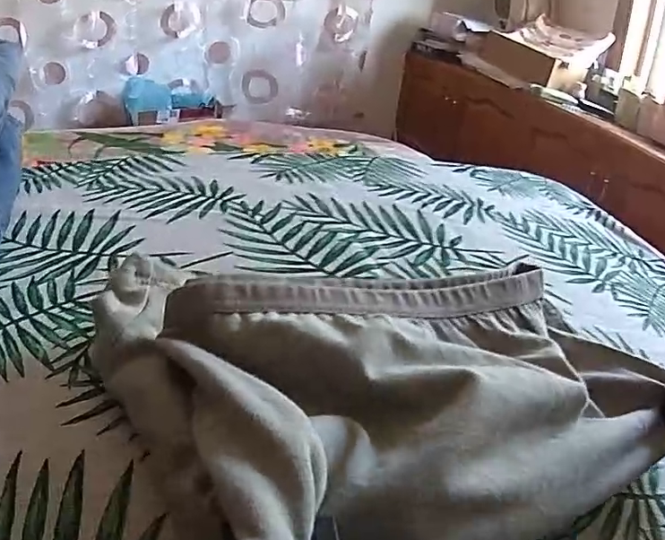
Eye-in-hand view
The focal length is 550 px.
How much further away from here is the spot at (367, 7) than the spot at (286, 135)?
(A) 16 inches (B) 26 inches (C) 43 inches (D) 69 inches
B
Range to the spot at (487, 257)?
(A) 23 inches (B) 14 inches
B
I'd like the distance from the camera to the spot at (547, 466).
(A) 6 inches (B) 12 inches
A
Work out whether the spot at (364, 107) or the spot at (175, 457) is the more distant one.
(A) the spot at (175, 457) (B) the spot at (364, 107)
B
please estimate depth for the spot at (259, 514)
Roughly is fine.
4 inches
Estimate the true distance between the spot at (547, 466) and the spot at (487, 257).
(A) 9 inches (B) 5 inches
A
